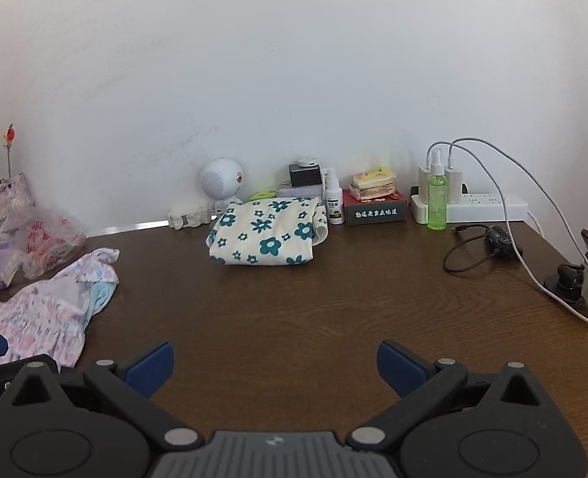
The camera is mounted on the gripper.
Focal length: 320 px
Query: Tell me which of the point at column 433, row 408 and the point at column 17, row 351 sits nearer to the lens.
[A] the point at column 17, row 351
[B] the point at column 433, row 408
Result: B
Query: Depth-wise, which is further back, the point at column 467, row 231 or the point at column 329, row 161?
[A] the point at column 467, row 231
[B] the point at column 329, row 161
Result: B
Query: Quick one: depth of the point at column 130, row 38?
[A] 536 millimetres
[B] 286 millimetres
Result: A
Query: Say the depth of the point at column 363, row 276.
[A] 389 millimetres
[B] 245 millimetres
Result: A
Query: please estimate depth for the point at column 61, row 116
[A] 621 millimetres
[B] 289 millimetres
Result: A
